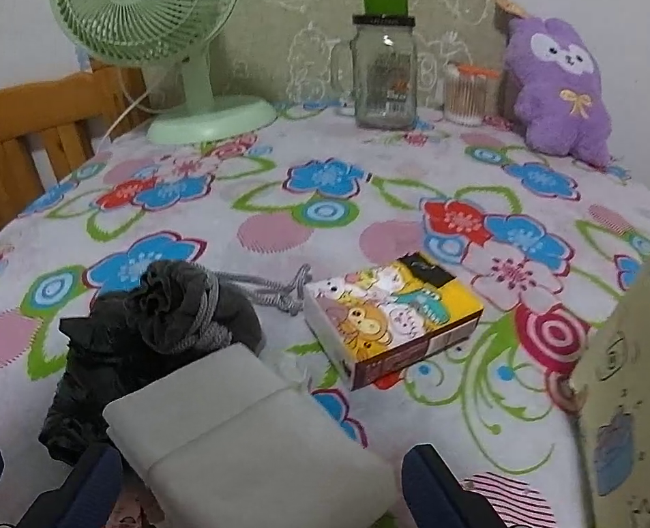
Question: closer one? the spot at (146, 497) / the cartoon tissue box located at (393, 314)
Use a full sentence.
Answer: Of the spot at (146, 497) and the cartoon tissue box located at (393, 314), nearest the camera position is the spot at (146, 497).

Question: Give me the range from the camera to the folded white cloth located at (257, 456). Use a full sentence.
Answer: The folded white cloth located at (257, 456) has a depth from the camera of 12 cm.

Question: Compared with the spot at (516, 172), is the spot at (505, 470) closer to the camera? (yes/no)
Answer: Yes

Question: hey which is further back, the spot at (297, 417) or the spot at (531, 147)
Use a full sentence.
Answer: Between the spot at (297, 417) and the spot at (531, 147), the more distant from the lens is the spot at (531, 147).

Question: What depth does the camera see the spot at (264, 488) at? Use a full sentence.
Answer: The camera sees the spot at (264, 488) at a depth of 11 cm.

